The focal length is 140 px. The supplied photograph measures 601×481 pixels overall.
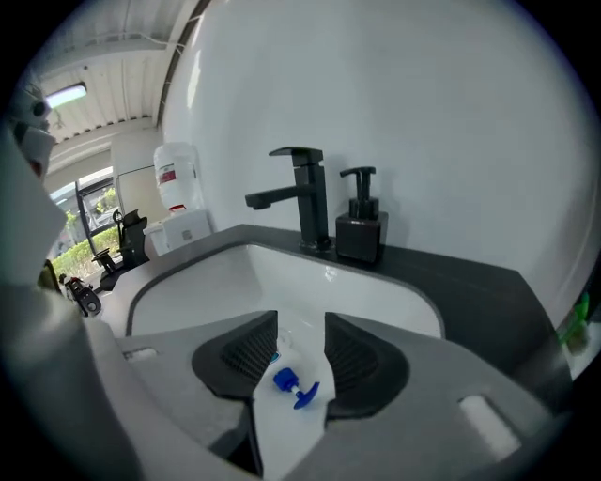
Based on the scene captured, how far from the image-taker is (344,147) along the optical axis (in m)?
0.238

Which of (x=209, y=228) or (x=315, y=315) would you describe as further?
(x=209, y=228)

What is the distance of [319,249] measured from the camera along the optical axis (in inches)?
10.35

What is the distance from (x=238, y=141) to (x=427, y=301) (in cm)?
62.3

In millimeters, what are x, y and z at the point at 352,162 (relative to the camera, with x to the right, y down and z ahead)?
(97, -150, 240)

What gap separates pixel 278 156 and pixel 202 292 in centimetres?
39.6

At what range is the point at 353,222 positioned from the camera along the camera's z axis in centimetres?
19.7

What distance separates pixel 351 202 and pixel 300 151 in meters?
0.113

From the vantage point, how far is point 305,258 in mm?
259

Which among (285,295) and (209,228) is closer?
(285,295)

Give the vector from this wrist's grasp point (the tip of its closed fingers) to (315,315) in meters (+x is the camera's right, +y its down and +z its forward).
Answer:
(0.034, 0.096, 0.156)

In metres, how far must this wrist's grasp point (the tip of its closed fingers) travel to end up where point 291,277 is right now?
0.184

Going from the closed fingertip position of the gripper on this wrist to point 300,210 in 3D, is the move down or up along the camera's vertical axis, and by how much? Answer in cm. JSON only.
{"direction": "up", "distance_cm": 10.9}

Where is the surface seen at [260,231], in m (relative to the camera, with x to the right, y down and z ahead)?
(-0.128, -0.029, 0.430)

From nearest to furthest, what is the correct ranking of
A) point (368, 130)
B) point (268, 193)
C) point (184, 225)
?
point (268, 193) → point (368, 130) → point (184, 225)

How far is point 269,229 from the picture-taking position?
1.426 ft

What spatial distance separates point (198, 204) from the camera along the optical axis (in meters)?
0.803

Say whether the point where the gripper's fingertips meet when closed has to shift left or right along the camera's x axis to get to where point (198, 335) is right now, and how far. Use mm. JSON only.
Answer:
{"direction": "left", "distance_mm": 46}

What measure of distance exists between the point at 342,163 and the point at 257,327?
291 mm

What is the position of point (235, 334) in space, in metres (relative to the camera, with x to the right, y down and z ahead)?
(-0.036, 0.051, 0.064)

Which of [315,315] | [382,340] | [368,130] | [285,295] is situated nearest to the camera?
[382,340]

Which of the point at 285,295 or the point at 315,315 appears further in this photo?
the point at 285,295

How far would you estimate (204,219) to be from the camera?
2.672 ft

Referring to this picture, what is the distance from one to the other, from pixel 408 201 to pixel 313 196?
0.547 ft

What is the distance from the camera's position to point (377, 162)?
213mm

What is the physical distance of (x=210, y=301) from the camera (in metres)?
0.302

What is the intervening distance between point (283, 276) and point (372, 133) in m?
0.331
